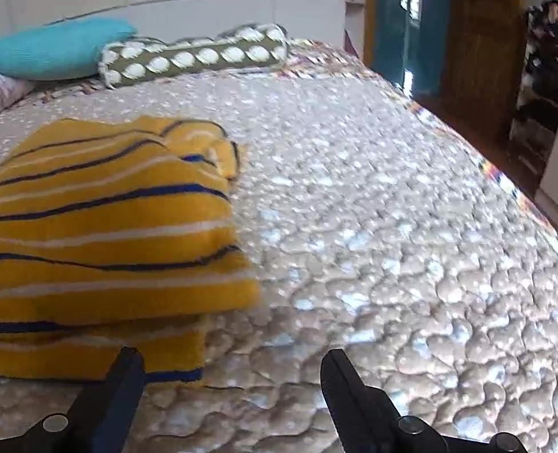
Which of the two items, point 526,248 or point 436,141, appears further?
point 436,141

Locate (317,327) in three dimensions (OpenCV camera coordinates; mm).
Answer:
(20, 50, 170)

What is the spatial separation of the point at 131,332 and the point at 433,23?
3.445 meters

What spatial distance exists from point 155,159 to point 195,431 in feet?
0.455

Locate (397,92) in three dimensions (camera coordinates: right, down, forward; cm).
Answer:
(19.6, -21.9, 51.9)

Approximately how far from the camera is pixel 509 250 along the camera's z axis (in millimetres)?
225

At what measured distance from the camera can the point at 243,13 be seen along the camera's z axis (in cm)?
187.1

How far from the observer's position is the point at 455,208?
266 mm

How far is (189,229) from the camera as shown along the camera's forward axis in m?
0.159

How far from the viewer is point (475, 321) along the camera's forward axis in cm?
17.4

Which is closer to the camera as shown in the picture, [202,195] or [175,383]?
[175,383]

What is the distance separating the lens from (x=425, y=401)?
13.7cm

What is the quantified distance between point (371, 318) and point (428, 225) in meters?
0.104

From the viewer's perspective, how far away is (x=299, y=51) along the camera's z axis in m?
0.919

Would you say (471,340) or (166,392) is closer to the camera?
(166,392)

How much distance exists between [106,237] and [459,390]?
7.29 inches

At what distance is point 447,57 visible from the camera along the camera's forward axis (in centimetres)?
252.3

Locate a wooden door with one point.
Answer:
[478, 5]
